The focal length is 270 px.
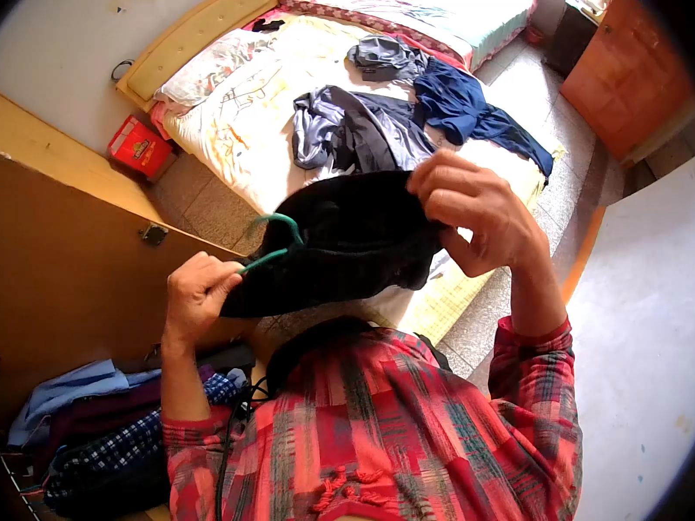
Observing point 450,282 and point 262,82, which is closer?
point 450,282

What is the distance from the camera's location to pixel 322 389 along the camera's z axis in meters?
0.299

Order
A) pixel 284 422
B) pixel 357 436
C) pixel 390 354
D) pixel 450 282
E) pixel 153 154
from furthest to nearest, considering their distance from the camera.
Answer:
pixel 153 154 > pixel 450 282 > pixel 390 354 > pixel 284 422 > pixel 357 436

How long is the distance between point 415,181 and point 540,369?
0.253 m

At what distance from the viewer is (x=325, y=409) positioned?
0.834ft

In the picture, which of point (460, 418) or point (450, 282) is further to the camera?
point (450, 282)

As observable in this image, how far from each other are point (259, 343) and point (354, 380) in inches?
50.92

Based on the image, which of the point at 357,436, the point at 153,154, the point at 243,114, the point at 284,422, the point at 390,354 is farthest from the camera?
the point at 153,154

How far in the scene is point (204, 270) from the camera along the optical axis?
262 mm

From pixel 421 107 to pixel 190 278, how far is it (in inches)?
42.80

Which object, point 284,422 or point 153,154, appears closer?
point 284,422

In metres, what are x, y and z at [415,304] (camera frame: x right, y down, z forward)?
(0.220, 0.142, 0.833)

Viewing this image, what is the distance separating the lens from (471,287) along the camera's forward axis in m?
0.838

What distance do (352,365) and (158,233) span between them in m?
0.397

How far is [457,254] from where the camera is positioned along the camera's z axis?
0.695 ft

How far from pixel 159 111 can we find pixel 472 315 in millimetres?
2159

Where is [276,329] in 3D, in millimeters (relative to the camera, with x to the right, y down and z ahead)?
(-395, 389, 1418)

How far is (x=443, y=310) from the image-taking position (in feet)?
2.762

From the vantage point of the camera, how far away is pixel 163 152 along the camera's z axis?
1402 millimetres

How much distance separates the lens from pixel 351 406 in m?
0.261

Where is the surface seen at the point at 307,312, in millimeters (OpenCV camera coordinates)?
(-224, 293, 1463)

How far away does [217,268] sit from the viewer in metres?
0.272

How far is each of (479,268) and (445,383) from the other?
16.1 centimetres
